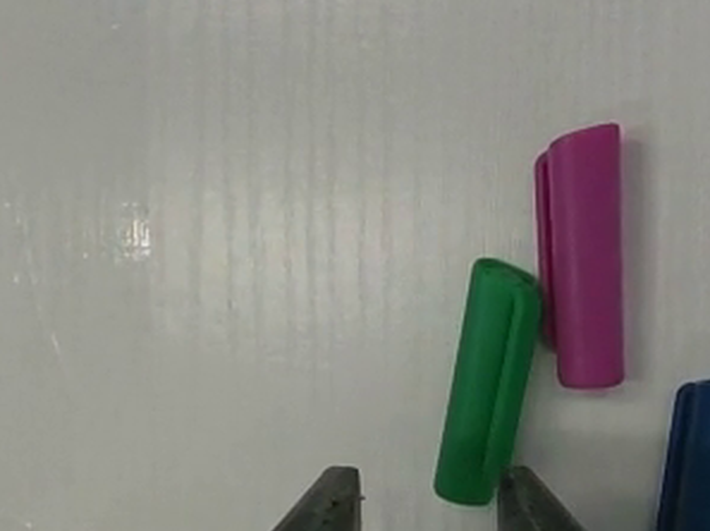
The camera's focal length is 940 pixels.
Input: In the real world, how wide is the green cap at pixel (500, 326) in cm?
Output: 1.2
Input: How wide is the magenta cap at pixel (574, 171) where the fingers would close on it in cm?
Output: 1.4
Input: Whats the length of the green cap at pixel (500, 326)
(Unit: cm)
Output: 4.1
Input: What's the spatial distance between the magenta cap at pixel (574, 171) and the green cap at pixel (500, 326) in cm?
Output: 2.8
Input: What would a ruler say the magenta cap at pixel (574, 171) is, lengthwise in cm?
Output: 4.0
